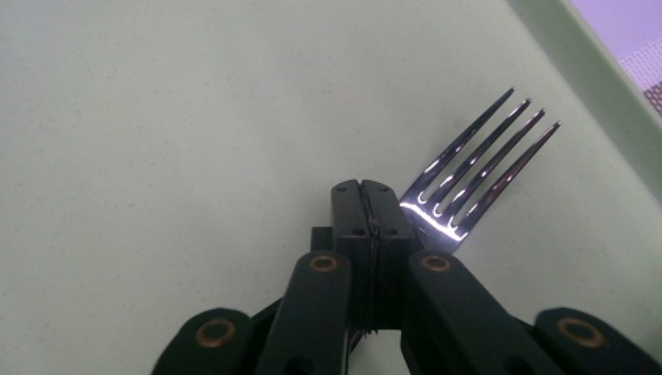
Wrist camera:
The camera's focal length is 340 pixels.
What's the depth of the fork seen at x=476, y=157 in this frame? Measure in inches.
4.7 in.
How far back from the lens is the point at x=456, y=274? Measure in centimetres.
6.7 cm.
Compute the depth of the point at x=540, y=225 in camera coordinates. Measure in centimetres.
11.6 cm.
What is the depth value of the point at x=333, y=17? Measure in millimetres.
129 mm.
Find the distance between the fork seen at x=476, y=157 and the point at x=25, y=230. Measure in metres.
0.155 m.
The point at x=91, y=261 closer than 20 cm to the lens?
Yes.
